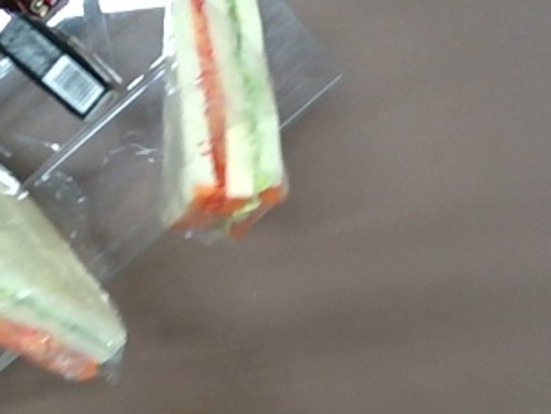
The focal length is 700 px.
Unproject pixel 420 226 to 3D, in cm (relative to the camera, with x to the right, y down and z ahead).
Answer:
(11.8, 1.6, 59.0)

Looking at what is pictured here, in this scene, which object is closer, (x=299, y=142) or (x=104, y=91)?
(x=104, y=91)

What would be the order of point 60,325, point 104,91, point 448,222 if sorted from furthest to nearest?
point 448,222 → point 104,91 → point 60,325

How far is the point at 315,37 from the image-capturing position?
562 millimetres

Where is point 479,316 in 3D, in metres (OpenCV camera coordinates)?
(0.169, 0.092, 0.604)

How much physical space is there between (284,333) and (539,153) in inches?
10.02

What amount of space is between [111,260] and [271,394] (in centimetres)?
17.8

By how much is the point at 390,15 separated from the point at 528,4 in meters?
0.109

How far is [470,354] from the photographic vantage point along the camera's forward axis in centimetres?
60.8

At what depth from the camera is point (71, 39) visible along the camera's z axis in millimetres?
534

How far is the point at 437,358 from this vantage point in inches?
23.88

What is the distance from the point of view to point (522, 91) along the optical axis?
580 mm

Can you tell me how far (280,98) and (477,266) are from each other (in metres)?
0.214

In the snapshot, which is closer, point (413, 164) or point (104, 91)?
point (104, 91)

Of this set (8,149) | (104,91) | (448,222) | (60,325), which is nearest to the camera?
(60,325)

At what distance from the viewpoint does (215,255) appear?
1.906 ft

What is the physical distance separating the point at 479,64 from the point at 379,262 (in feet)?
0.585

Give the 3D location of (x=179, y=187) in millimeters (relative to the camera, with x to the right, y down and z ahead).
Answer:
(-47, -9, 335)

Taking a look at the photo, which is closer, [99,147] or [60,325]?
[60,325]

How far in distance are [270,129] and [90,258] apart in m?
0.284

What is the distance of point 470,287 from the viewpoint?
600 mm

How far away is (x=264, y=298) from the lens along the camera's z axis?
58.9 cm

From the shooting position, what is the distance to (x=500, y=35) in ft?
1.880
